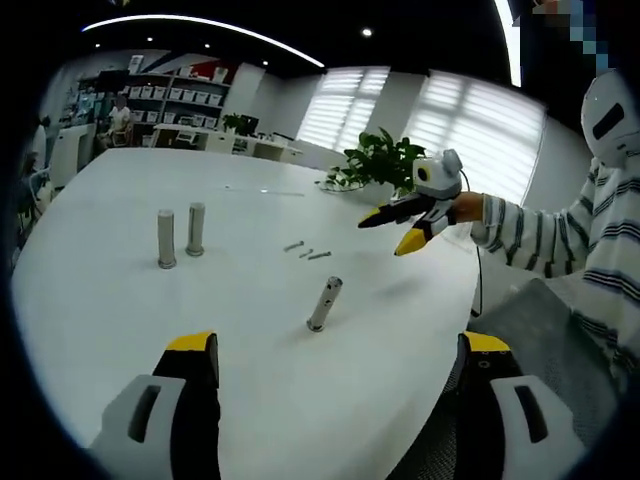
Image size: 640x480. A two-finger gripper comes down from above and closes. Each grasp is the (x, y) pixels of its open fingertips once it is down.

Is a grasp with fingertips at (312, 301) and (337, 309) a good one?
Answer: Yes

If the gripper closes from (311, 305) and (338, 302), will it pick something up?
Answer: Yes

